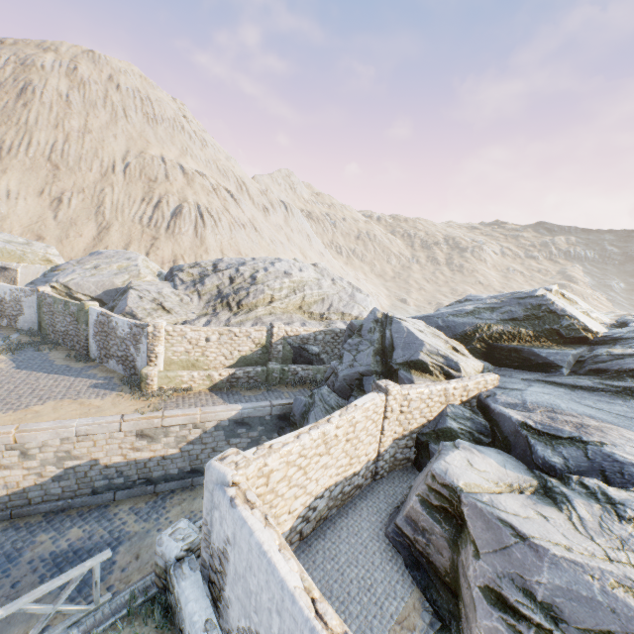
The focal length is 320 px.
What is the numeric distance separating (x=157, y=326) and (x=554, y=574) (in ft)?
50.7

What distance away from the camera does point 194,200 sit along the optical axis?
55.5 meters

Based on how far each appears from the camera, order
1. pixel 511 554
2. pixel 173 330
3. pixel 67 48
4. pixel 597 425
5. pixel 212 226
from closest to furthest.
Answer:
pixel 511 554 → pixel 597 425 → pixel 173 330 → pixel 212 226 → pixel 67 48

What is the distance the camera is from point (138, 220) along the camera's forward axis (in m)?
48.0

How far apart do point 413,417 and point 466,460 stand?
2.64m

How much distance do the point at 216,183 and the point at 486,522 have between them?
233 feet

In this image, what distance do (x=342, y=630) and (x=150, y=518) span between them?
11.5m

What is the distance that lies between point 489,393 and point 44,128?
74.2 metres

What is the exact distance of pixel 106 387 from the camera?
14.9 meters

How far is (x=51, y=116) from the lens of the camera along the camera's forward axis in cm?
5466

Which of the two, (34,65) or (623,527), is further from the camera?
(34,65)

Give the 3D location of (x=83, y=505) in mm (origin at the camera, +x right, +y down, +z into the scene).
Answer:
(-8969, 7255, 12188)

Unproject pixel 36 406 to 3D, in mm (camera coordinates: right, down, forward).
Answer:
(-11240, 3588, 12688)

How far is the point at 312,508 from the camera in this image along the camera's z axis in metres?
8.02

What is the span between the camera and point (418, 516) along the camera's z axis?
7.64 m

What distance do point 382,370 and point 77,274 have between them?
76.1ft

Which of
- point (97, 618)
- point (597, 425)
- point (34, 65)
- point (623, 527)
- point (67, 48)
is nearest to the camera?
point (623, 527)

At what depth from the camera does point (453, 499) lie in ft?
22.9

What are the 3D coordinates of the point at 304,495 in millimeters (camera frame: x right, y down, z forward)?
(-297, 4288, 7602)

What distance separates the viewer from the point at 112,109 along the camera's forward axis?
63812 millimetres

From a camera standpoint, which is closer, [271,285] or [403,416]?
[403,416]

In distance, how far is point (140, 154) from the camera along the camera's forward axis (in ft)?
197
